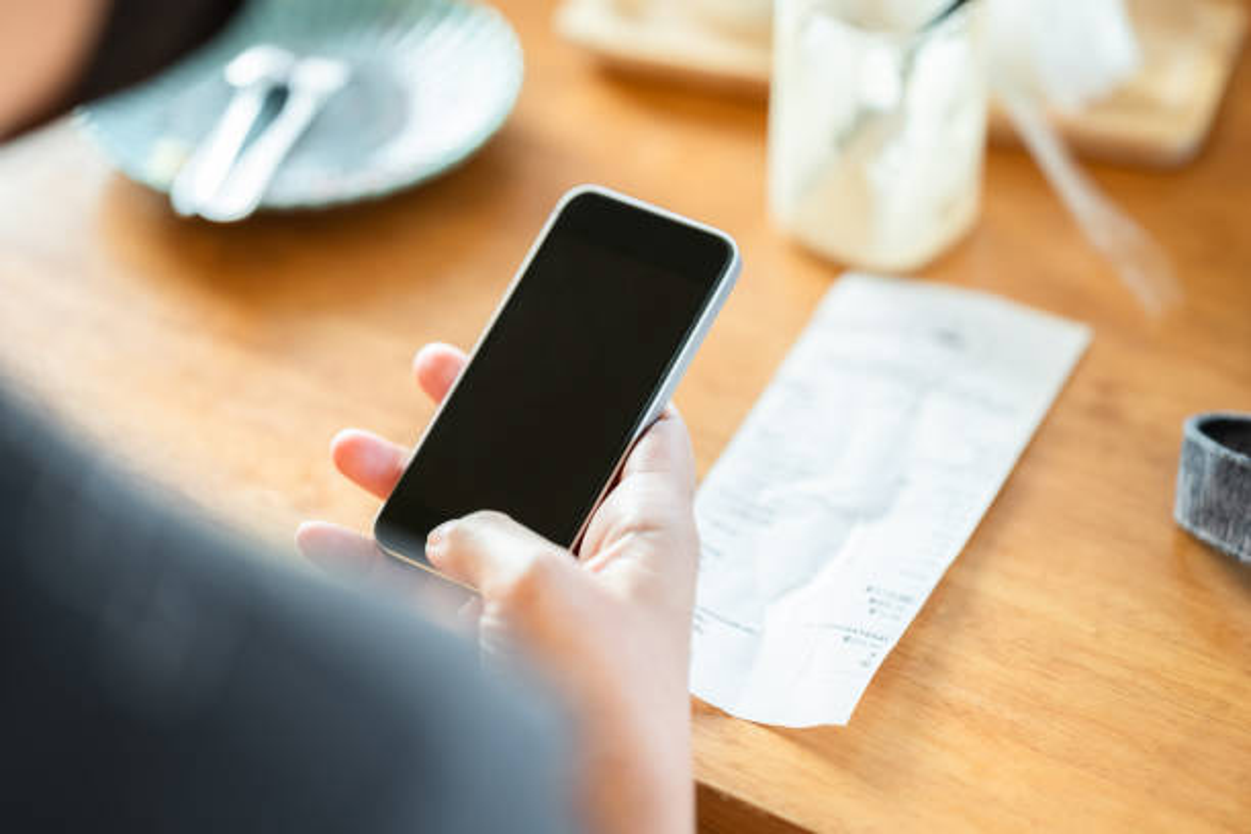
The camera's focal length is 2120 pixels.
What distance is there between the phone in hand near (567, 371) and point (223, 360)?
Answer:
Roughly 6.1 inches in a straight line.
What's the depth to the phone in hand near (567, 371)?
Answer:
The depth is 26.2 inches.
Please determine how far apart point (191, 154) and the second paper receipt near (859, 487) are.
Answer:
Around 11.8 inches, point to point.
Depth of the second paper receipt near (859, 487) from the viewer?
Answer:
27.6 inches.
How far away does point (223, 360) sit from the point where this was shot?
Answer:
I'd say 29.8 inches.
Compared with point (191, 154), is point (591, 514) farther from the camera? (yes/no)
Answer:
No.
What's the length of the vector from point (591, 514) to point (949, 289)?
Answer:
Just about 7.9 inches.
